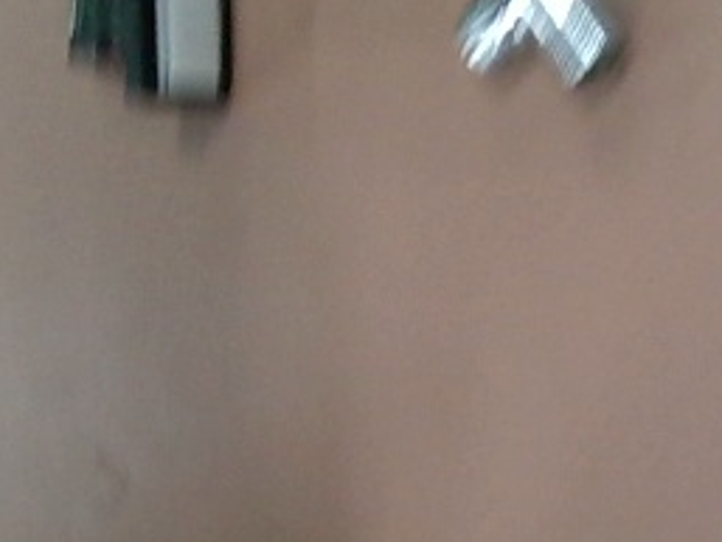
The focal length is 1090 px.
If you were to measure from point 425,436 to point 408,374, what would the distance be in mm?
22

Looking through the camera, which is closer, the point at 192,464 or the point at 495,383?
the point at 495,383

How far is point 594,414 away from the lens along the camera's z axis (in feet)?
1.081

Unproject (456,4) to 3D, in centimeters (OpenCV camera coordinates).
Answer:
(3.0, -7.9, 34.1)

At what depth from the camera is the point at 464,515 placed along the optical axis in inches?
14.23

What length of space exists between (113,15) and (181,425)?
0.148 meters

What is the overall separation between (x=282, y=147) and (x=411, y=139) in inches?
2.02

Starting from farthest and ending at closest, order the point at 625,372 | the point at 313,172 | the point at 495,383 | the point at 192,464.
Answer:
the point at 192,464, the point at 313,172, the point at 495,383, the point at 625,372

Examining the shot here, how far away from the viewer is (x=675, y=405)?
1.028ft

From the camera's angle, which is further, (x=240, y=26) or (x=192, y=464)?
(x=192, y=464)

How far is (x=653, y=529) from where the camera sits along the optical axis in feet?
1.056

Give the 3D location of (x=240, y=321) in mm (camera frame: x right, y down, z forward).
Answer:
(-42, 19, 407)

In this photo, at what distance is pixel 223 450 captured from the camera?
1.380 feet

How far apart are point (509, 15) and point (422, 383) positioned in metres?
0.121

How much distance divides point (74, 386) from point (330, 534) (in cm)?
13.1

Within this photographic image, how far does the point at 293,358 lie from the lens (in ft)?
1.296

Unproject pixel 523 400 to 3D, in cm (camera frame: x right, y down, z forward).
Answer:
(5.2, 4.1, 34.3)

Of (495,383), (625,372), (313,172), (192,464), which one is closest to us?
(625,372)

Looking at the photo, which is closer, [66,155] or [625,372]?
[625,372]

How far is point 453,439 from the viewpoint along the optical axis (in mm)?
360

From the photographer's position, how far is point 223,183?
1.320 ft

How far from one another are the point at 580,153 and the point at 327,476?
0.494ft

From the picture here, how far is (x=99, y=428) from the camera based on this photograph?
45.8cm
